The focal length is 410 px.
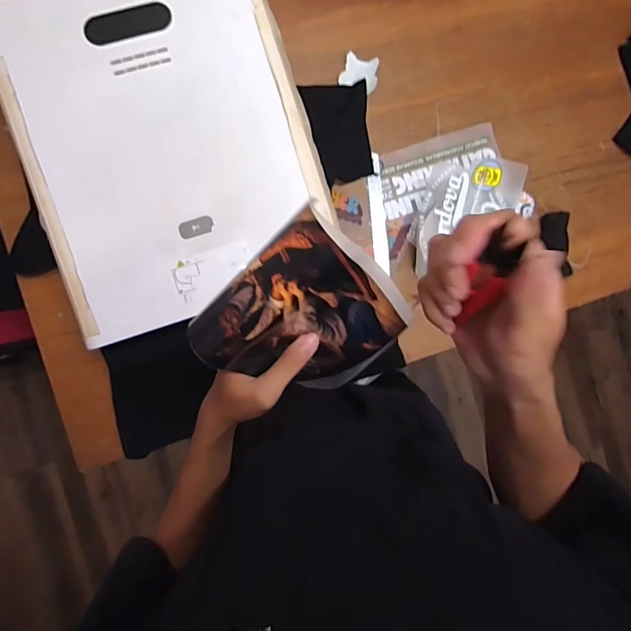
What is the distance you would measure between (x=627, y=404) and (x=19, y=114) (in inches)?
87.02

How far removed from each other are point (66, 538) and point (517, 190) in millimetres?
1744

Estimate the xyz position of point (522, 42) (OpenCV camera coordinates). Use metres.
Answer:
(0.420, -0.556, 0.853)

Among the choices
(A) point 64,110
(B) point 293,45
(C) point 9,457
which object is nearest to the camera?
(A) point 64,110

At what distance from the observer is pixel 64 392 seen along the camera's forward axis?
715mm

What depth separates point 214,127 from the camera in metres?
0.599

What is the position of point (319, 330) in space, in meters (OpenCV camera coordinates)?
(0.003, 0.012, 0.347)

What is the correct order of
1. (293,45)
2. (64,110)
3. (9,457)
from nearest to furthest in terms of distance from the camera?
(64,110) → (293,45) → (9,457)

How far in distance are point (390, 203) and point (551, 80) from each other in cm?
43.6

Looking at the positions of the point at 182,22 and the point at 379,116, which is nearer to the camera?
the point at 182,22

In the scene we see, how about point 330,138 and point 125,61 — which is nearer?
point 125,61

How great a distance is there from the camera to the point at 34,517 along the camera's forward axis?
1.415 meters

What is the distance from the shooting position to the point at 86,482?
1.368 m

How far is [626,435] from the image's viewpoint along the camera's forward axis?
1.765 metres

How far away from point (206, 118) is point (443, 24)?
56.0cm

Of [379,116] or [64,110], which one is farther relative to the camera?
[379,116]

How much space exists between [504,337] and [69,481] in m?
1.586

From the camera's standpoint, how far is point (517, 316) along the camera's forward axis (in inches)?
9.09

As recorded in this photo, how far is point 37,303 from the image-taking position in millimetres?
698

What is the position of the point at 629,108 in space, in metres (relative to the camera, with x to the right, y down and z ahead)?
(0.648, -0.428, 0.875)

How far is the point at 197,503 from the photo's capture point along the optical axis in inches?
15.29

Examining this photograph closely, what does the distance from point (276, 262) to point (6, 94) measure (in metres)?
0.566

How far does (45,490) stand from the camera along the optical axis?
1426 millimetres
